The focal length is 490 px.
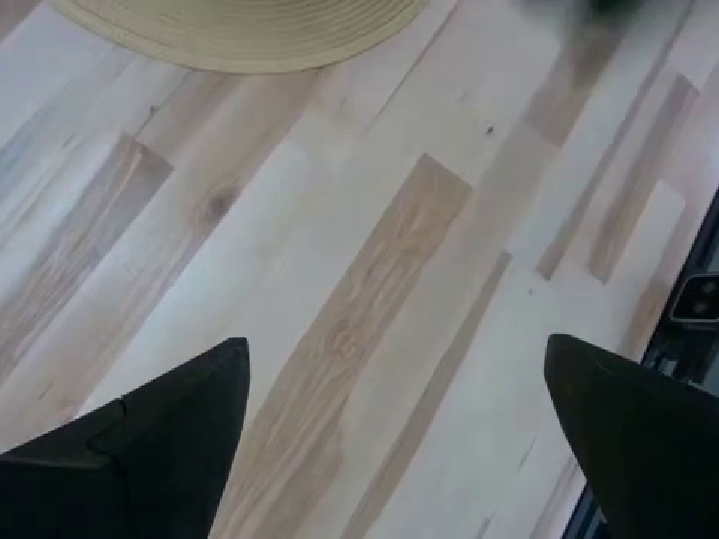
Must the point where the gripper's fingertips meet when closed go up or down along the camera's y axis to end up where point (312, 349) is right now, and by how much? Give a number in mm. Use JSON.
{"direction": "down", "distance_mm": 33}

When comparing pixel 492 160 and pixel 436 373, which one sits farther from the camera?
pixel 492 160

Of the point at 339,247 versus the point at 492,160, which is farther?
the point at 492,160

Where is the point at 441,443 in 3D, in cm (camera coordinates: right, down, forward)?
(5.6, 11.9, 33.0)

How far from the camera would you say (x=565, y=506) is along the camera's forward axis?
0.34 metres

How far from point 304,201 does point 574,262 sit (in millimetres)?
212

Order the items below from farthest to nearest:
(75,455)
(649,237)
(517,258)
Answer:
(649,237)
(517,258)
(75,455)

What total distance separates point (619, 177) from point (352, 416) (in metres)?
0.29

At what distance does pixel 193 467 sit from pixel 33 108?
315mm

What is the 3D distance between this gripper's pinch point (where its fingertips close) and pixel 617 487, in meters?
0.05

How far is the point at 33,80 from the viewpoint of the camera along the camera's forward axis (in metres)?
0.30

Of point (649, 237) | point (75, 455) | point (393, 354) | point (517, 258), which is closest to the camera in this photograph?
point (75, 455)

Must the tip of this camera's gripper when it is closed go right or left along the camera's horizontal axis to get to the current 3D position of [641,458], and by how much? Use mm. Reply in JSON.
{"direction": "right", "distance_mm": 35}

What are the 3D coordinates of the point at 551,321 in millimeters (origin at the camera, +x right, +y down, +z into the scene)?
(144, 39, 365)

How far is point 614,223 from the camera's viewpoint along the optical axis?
39.1 centimetres

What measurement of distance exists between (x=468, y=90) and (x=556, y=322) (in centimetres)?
19.0

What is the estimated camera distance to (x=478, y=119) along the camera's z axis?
1.232 ft

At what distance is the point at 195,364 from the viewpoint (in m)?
0.09

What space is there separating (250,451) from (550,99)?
0.35 meters

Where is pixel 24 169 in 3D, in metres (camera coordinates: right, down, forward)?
(-0.206, -0.061, 0.295)

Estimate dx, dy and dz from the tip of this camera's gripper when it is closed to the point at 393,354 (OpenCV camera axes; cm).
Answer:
(1.4, 3.8, 22.3)

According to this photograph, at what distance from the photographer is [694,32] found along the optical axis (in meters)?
0.44

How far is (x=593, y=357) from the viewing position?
0.09 metres

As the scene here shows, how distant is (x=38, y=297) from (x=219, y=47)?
0.20 metres

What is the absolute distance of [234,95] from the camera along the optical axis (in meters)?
0.33

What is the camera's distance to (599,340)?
1.218 ft
